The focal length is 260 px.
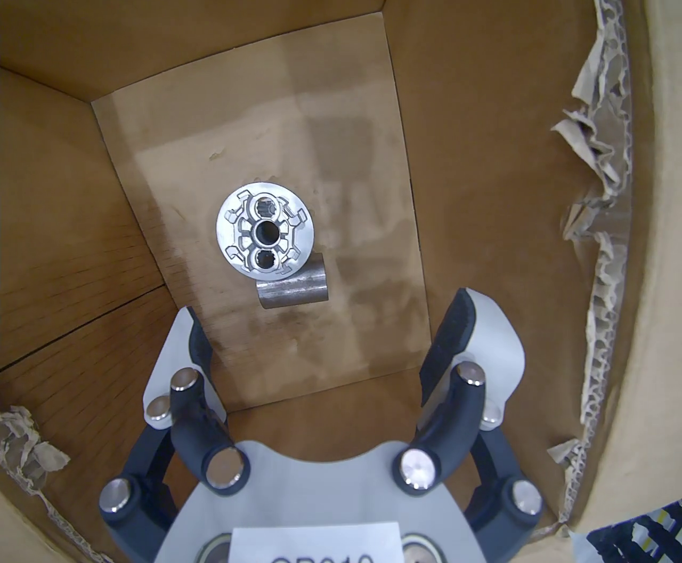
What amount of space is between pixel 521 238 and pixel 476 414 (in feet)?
0.242

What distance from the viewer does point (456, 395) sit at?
0.071 metres

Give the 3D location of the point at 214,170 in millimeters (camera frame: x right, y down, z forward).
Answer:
(-90, -80, 186)

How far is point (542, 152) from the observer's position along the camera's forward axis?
3.21 inches

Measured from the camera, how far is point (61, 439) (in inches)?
4.25

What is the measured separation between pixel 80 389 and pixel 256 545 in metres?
0.140

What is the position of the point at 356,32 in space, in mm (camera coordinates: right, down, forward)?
(14, -170, 164)

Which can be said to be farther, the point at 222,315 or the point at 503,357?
the point at 222,315

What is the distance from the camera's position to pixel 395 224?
0.207 meters

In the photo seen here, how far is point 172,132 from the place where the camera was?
0.176 metres

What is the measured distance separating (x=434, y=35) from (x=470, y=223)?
0.312ft

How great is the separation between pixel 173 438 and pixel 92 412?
0.105 meters

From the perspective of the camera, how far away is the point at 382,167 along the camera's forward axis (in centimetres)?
19.3

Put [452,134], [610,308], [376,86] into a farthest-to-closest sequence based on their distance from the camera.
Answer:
[376,86]
[452,134]
[610,308]

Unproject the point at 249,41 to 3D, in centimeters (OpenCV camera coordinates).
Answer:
(-5.7, -15.8, 15.9)

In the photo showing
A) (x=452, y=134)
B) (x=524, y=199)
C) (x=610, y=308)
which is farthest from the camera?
(x=452, y=134)

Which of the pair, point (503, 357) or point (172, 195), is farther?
point (172, 195)

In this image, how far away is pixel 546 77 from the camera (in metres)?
0.071

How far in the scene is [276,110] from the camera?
0.577ft

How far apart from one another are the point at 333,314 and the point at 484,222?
0.141 meters

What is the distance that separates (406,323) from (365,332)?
1.50 inches

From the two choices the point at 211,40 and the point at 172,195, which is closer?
the point at 211,40

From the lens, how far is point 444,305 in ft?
0.642
